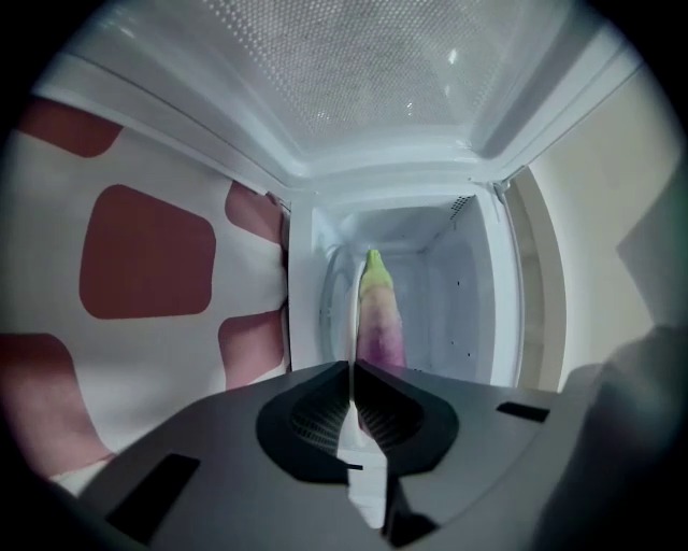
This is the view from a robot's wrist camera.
Prompt: Tell me the distance between point column 383, row 286 and point column 380, row 152. Measure in millimetres.
Response: 104

Prompt: what is distance of point column 208, row 209 to the camera
Measure in millimetres.
Response: 89

Prompt: I need to know: is point column 428, row 262 nearer the camera than point column 314, row 324 is? (yes/no)
Response: no

Prompt: How far from the camera would you say point column 254, row 369 is? Measure in millimetres.
Response: 121

Prompt: From where this photo was taken, how far away is point column 231, row 152? Measure in millimetres.
Response: 76

Prompt: depth from camera for point column 383, row 286
Measure in millimetres.
Response: 132

Prompt: How distant is point column 231, row 152 from point column 314, row 324? Measure in millimetres.
Response: 155

Prompt: Quick one: depth of point column 380, row 152? Measure in millimetres.
Response: 99

